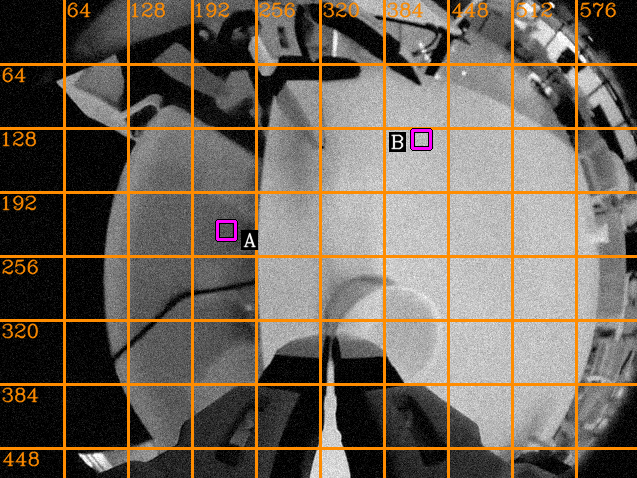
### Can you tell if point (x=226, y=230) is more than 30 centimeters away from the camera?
no

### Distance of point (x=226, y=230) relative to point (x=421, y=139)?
The vector from point (x=421, y=139) to point (x=226, y=230) has a length of 32.2 centimeters.

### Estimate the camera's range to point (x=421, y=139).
The camera's distance to point (x=421, y=139) comes out to 28.9 centimeters.

